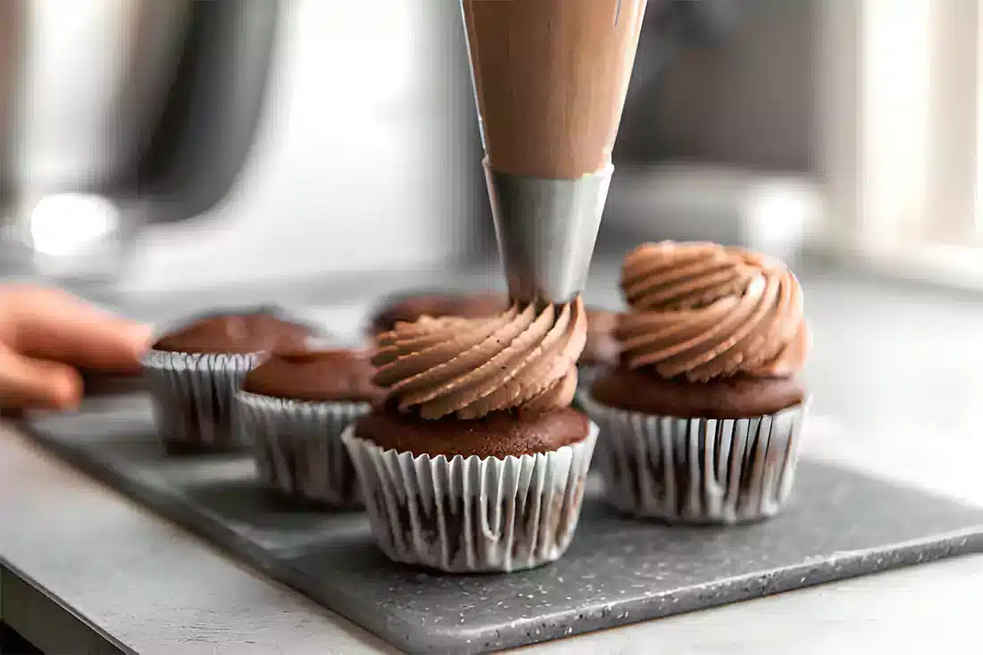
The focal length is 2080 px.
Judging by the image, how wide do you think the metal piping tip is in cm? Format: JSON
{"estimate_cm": 3.4}
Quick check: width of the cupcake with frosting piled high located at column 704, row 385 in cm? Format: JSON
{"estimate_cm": 6.3}
